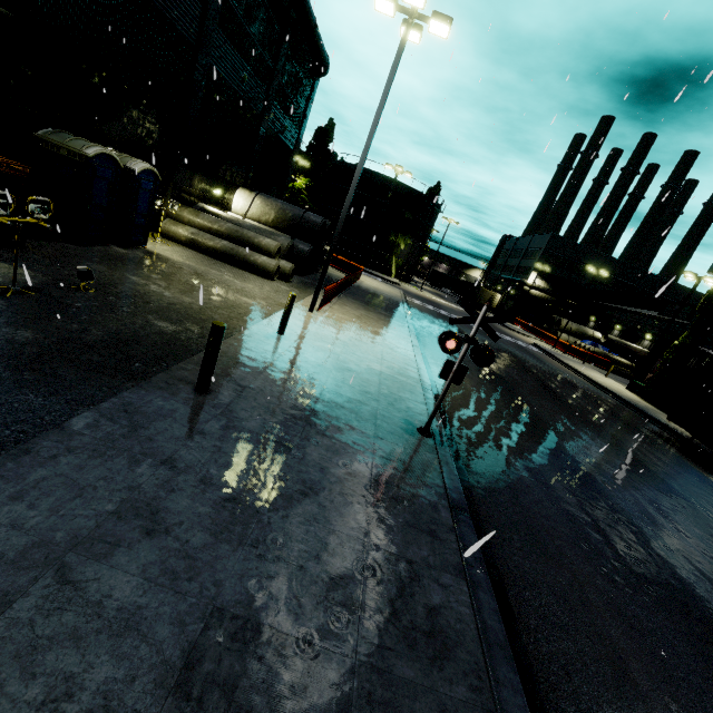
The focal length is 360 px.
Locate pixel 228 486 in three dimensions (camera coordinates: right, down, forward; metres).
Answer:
(-1.48, 1.51, 4.15)

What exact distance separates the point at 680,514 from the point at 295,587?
10943 mm

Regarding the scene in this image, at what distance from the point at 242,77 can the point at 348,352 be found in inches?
714

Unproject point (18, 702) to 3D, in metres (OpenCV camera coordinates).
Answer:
(-1.96, 2.00, 2.06)

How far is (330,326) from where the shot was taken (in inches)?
498

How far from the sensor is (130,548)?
3092 millimetres

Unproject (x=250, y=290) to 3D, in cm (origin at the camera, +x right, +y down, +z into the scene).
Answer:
(-415, -259, 1391)

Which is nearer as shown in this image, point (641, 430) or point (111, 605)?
point (111, 605)

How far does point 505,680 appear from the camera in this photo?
3.21m

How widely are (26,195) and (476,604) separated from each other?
490 inches

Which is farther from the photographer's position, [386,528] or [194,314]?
[194,314]

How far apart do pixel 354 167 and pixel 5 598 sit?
175 feet

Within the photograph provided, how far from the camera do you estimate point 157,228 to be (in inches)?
689

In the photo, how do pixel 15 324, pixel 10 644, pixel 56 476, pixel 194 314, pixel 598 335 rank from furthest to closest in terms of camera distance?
1. pixel 598 335
2. pixel 194 314
3. pixel 15 324
4. pixel 56 476
5. pixel 10 644

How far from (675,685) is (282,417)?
6.04 metres

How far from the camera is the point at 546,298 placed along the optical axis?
5853 centimetres

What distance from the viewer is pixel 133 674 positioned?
2.35m

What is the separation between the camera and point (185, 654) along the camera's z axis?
255cm

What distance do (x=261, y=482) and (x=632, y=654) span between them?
505cm

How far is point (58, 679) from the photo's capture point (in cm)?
221

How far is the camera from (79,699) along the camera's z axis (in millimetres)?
2164

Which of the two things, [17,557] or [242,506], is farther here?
[242,506]

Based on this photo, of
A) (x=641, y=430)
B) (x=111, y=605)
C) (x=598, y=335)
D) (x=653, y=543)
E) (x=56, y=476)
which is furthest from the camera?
(x=598, y=335)
